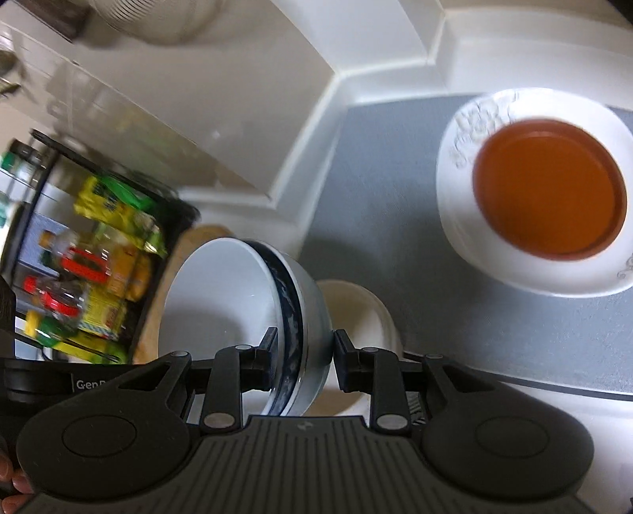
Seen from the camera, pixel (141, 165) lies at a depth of 392 mm.
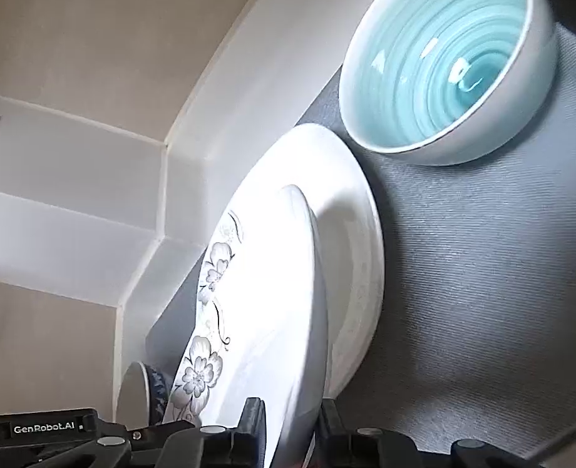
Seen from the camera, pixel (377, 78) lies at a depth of 239 mm.
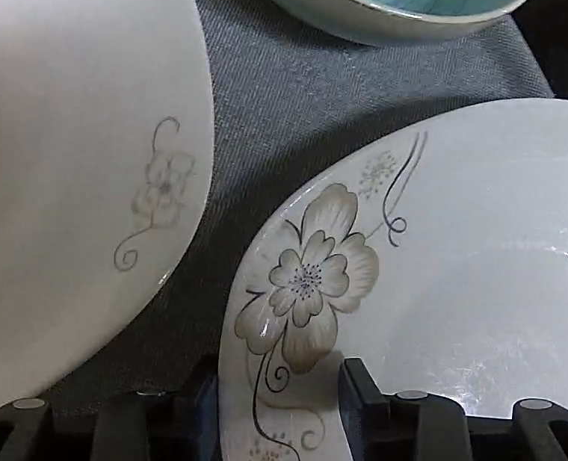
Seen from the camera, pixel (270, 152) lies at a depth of 162 mm.
